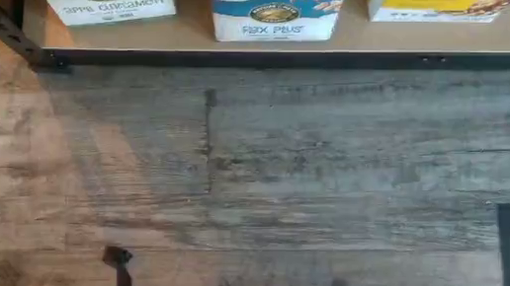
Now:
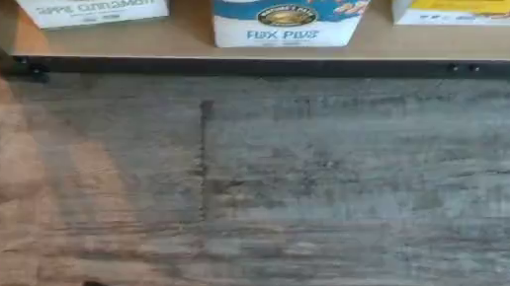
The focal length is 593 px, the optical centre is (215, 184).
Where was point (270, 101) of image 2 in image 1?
[266, 88]
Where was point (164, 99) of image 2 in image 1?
[174, 87]
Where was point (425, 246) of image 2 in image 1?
[403, 214]
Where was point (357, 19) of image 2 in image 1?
[334, 16]
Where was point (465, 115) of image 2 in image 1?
[439, 100]
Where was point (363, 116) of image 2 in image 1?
[348, 101]
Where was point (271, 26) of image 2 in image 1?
[262, 22]
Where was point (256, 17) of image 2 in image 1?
[248, 14]
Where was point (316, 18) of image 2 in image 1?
[299, 15]
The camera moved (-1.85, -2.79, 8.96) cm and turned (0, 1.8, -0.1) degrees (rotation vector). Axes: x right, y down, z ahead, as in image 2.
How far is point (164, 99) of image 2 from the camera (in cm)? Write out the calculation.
In image 1: (174, 87)
Lens distortion: small
Without the rotation = (174, 87) rotated by (0, -1.8, 0.1) degrees = (155, 87)
Shift in y = 87 - 99 = -12 px
Pixels from centre = 87 - 184 = -97 px
Depth = (focal length * move down - pixels from centre * move ahead) / shift = (593 * (-2.79) - (-97) * 8.96) / (-12) = (-1654.47 - (-869.12)) / (-12) = -785.35 / (-12) = 65.4 cm
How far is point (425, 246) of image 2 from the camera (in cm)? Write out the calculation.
In image 1: (403, 214)
Lens distortion: small
Without the rotation = (403, 214) rotated by (0, -1.8, 0.1) degrees = (383, 214)
Shift in x = 383 - 425 = -42 px
Pixels from centre = 383 - 215 = 168 px
Depth = (focal length * move right - pixels from centre * move ahead) / shift = (593 * (-1.85) - 168 * 8.96) / (-42) = (-1097.05 - 1505.28) / (-42) = -2602.33 / (-42) = 62.0 cm
